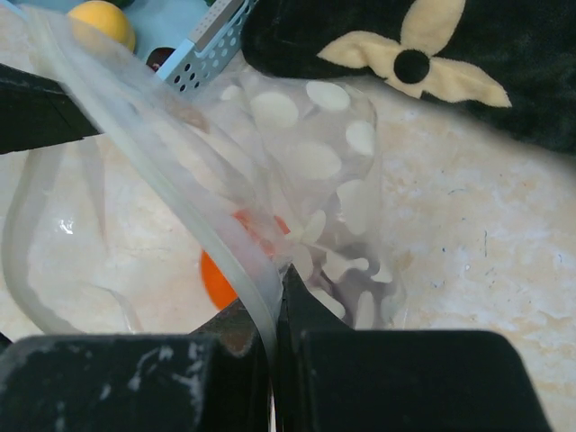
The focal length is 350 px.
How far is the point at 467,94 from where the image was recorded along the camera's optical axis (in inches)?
11.63

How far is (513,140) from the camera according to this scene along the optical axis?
33.9 cm

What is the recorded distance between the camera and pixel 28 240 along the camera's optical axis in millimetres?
362

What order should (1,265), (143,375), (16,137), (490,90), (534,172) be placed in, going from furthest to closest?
(1,265)
(534,172)
(490,90)
(16,137)
(143,375)

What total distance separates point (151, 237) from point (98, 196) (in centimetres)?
7.5

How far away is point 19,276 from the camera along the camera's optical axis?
35.6 centimetres

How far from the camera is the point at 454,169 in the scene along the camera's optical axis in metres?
0.34

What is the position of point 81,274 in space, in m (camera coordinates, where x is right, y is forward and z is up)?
(-0.207, 0.351, -0.056)

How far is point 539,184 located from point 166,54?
37.7 centimetres

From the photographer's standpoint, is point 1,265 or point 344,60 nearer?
point 344,60

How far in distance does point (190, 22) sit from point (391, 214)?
0.30 m

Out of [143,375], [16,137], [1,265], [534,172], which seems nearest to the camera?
[143,375]

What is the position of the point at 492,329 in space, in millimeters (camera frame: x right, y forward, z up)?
(183, 311, -99)

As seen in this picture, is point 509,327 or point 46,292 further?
point 46,292

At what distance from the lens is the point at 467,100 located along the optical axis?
30.0 centimetres

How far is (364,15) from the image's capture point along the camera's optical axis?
0.28m

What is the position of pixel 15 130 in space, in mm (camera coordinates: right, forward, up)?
(-96, 123, 31)

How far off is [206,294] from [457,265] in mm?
237

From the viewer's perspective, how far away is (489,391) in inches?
1.43

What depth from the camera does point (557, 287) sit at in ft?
1.03

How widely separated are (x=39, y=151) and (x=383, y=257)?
0.38 metres

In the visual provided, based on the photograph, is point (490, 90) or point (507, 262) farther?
point (507, 262)
